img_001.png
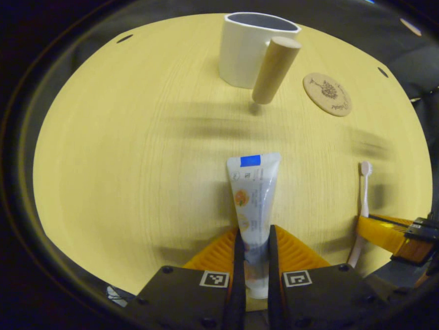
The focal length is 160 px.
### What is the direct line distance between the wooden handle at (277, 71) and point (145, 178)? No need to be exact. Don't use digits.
Seventeen centimetres.

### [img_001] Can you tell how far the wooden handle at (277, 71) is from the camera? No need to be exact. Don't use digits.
Ten centimetres.

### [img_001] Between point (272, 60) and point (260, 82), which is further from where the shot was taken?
Point (260, 82).

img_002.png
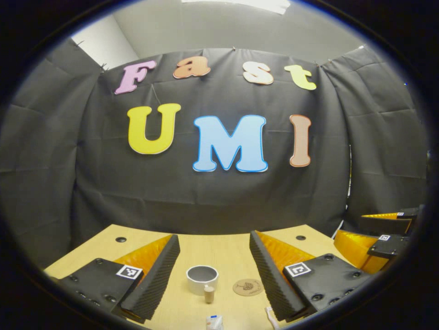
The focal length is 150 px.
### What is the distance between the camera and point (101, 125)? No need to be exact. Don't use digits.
Sixty-four centimetres.

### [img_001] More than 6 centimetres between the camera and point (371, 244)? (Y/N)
Y.

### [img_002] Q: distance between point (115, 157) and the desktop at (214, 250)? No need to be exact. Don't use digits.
Seventy-three centimetres.

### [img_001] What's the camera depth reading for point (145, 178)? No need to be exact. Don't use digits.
Sixteen centimetres.

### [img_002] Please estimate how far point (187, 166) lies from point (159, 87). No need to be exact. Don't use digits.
Fifty-five centimetres.

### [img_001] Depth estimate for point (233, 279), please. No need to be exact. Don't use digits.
Seven centimetres.

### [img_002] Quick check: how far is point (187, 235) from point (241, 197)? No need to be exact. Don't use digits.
Thirty-six centimetres.

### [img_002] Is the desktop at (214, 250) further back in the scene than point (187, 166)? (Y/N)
N.

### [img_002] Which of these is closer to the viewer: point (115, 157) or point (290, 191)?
Point (115, 157).

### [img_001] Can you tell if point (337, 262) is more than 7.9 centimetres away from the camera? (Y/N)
Y.

